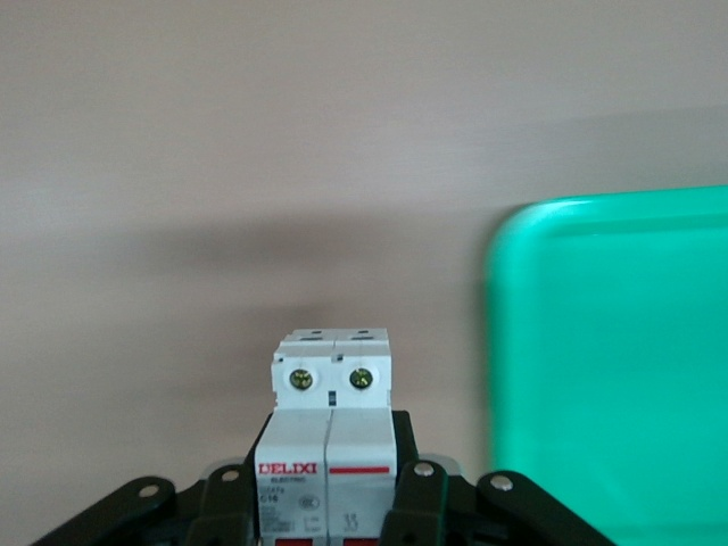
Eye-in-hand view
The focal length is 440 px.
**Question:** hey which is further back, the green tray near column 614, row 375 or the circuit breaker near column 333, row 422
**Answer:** Farther: the green tray

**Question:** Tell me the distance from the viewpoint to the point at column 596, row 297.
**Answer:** The point at column 596, row 297 sits about 10.2 in away.

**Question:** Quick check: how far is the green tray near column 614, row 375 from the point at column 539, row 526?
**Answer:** I'd say 8.2 in.

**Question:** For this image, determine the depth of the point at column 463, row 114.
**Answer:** That's 9.6 in.

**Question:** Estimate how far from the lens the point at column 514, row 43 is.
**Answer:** Approximately 9.4 in.

